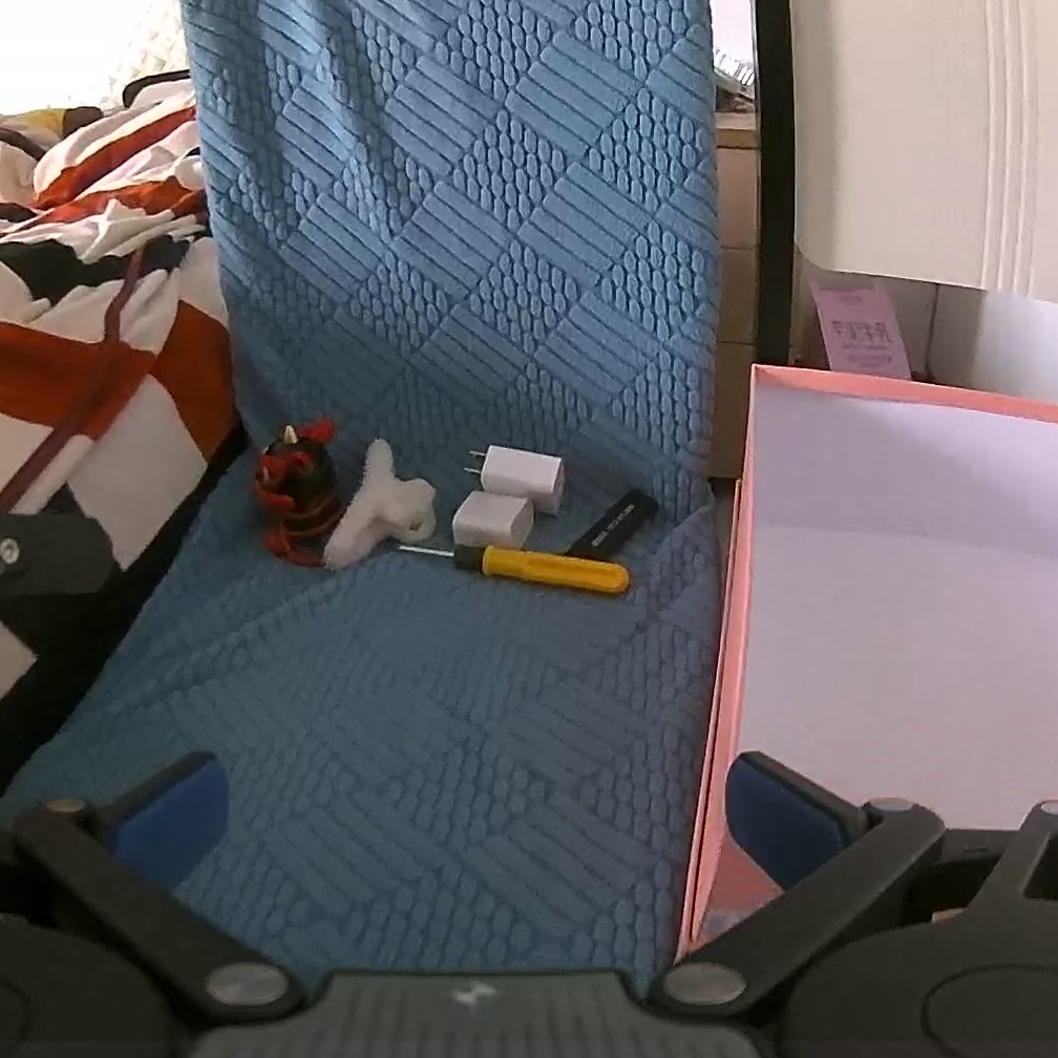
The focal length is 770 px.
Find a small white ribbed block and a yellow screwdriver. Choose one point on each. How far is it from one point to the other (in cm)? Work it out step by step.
Small white ribbed block: pixel (491, 519), depth ≈ 52.3 cm
Yellow screwdriver: pixel (596, 575), depth ≈ 48.1 cm
Offset in the image plane ≈ 7.6 cm
Depth offset = 52.3 − 48.1 = 4.2 cm
Distance = √(offset in the image plane² + depth offset²) = √(7.6² + 4.2²) = 8.7 cm
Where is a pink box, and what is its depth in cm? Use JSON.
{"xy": [987, 604], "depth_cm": 42.5}
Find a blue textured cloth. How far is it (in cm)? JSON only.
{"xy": [462, 144], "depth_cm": 44.2}
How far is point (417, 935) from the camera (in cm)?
31.4
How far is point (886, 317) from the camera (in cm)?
116.5
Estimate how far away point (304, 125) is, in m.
0.461
